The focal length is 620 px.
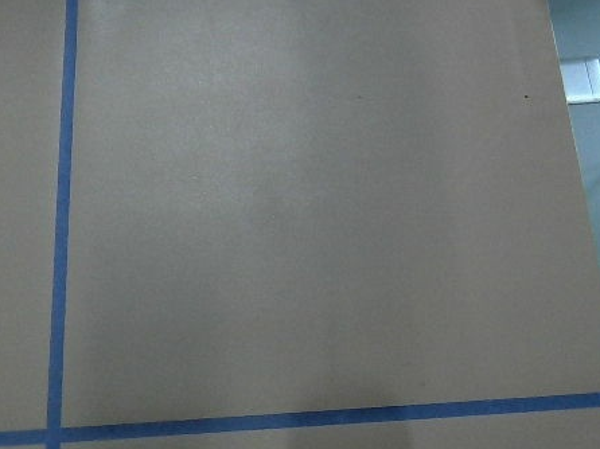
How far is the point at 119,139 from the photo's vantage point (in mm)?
490

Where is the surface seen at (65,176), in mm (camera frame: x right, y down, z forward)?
(-182, -37, 481)

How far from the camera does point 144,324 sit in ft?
1.484

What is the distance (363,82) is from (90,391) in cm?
31.4

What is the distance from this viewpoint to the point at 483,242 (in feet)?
1.542

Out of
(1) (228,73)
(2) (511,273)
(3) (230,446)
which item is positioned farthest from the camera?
(1) (228,73)

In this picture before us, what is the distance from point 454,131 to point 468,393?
201 millimetres

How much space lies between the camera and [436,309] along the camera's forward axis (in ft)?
1.499

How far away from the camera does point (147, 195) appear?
0.478 metres

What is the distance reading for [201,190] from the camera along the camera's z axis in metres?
0.479

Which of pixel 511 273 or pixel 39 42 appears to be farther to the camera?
pixel 39 42

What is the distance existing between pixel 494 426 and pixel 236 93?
1.040 feet

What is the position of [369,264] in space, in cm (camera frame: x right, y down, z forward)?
(5.2, 3.0, 46.5)

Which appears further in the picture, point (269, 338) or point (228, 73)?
point (228, 73)

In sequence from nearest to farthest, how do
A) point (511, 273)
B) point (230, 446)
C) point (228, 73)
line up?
point (230, 446) < point (511, 273) < point (228, 73)

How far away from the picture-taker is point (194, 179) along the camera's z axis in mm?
481

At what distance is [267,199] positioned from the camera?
47.8 centimetres

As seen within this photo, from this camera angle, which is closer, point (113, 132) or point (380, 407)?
point (380, 407)

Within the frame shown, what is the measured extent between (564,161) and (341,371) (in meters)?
0.239

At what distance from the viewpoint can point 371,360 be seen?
0.447 m

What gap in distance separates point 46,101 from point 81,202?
0.092 m

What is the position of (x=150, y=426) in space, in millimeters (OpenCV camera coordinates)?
(-105, 141, 434)

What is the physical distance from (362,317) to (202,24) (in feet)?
0.897
